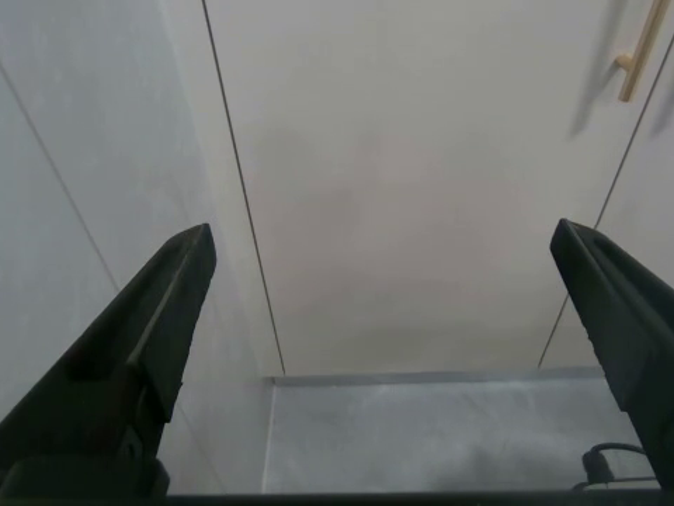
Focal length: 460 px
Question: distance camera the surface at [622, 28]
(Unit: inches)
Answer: 13.8 inches

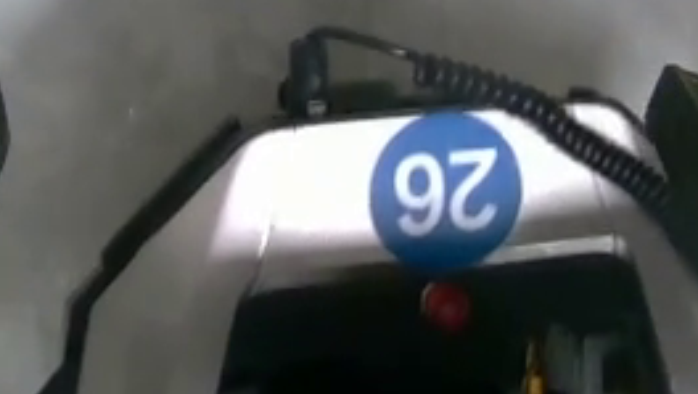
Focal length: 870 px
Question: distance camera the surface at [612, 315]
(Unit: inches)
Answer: 22.8 inches

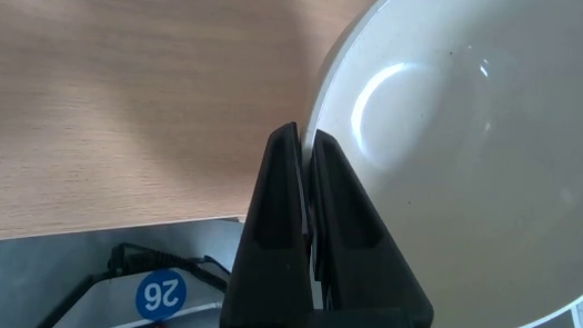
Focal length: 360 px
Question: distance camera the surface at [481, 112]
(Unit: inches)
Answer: 6.8 inches

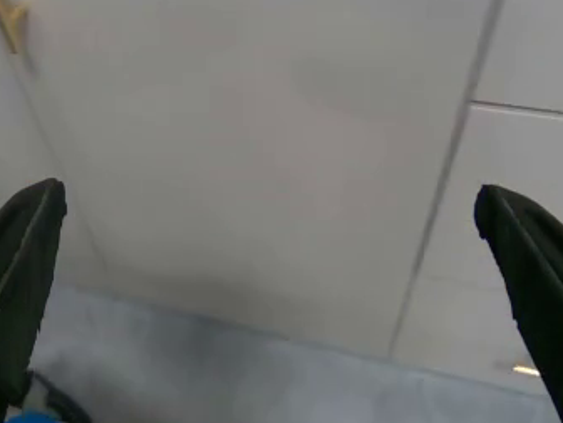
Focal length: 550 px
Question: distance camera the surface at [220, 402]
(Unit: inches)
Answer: 30.9 inches

